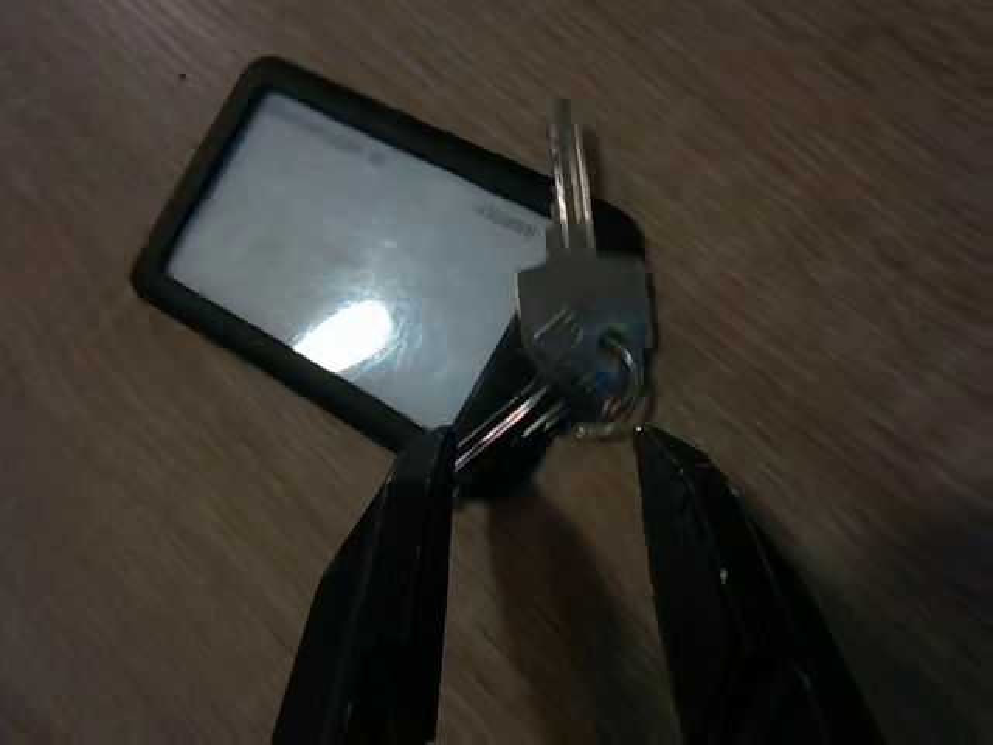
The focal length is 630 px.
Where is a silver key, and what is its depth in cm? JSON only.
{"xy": [584, 306], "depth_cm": 12.5}
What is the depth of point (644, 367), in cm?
12.6
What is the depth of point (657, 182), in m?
0.129
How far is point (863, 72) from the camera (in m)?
0.123
